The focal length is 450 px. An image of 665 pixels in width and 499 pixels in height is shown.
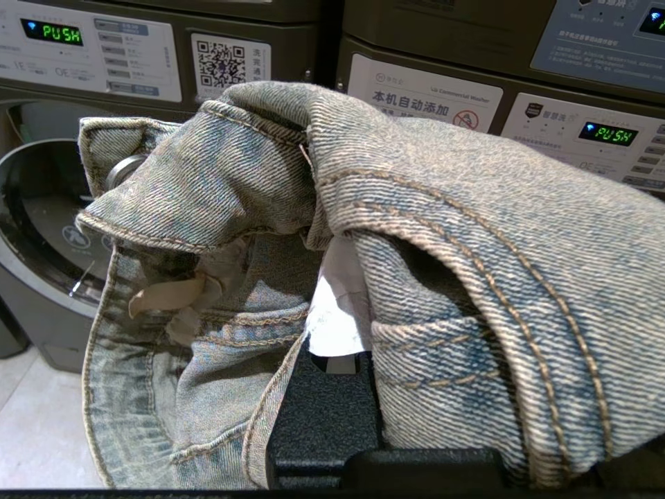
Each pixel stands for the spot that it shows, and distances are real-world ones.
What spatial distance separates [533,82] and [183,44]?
430 millimetres

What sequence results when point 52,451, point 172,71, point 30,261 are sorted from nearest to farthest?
point 172,71
point 30,261
point 52,451

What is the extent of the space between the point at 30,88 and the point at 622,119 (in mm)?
774

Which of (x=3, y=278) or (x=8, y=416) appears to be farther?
(x=8, y=416)

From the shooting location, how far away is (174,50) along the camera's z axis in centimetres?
57.4

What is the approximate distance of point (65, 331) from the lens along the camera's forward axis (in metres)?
1.080

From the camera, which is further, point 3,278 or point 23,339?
point 23,339

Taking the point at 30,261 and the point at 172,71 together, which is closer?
the point at 172,71

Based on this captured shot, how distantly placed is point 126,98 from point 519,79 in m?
0.513

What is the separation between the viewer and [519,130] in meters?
0.572

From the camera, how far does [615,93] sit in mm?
522

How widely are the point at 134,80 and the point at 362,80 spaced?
0.302 metres

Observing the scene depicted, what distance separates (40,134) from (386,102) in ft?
1.697

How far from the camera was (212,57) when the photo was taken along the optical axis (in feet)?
1.907

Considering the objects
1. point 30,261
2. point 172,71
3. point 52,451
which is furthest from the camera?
point 52,451

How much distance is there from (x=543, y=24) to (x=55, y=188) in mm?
771

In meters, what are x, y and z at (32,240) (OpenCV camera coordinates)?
(-0.571, -0.018, 0.876)

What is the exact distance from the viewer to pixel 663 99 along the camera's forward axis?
52.0 centimetres

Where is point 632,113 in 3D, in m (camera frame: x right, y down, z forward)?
(0.368, -0.167, 0.536)

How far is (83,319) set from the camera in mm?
1030

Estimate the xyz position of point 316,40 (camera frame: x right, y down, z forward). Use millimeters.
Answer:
(-22, -271, 587)

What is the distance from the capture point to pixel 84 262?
2.987ft

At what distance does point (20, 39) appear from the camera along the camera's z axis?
1.881ft
